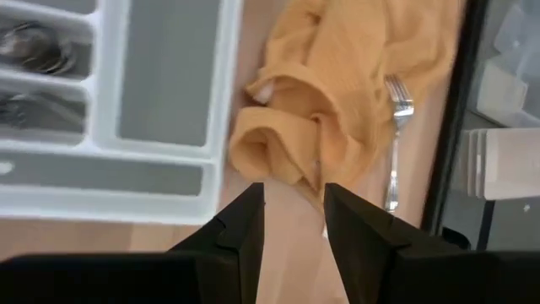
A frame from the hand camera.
If the camera wanted to lean toward the silver fork at (403, 111), which way would it lean, right or left?
Answer: Right
Cutting the print down the middle and keeping only the left piece, would you still have most of the silver fork at (403, 111)?
Answer: No
